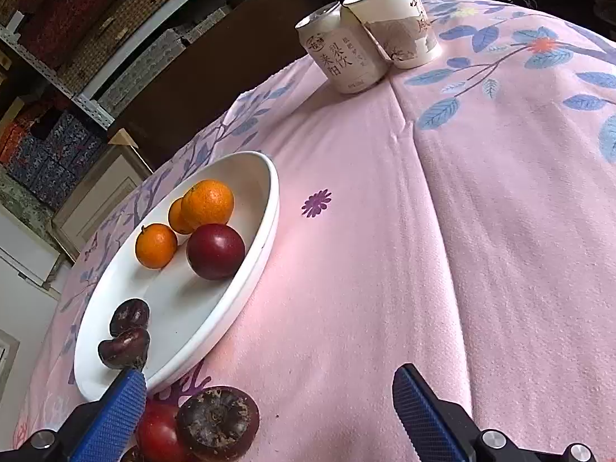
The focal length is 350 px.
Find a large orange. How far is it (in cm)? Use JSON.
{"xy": [207, 203], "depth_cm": 28.3}
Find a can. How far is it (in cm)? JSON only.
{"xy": [335, 37], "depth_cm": 26.0}
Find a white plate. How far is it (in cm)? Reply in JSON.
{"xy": [192, 309], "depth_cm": 25.8}
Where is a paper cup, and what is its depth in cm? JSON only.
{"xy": [387, 6], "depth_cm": 21.4}
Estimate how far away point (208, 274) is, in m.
0.238
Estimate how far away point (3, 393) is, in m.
0.979
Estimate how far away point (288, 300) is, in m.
0.208
